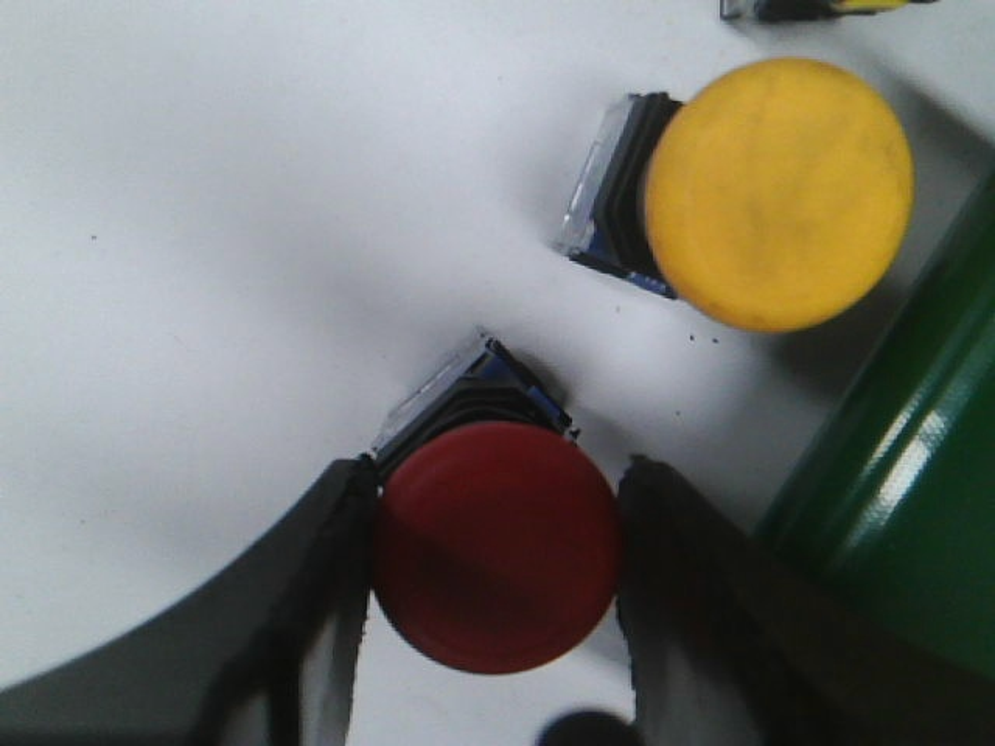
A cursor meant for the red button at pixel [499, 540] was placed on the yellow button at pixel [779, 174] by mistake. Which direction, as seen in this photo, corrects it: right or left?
Left.
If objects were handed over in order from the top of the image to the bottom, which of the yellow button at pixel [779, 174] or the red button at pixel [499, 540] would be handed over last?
The red button.
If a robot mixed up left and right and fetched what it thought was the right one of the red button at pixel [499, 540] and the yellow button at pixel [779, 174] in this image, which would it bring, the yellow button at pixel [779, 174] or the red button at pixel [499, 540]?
The red button.
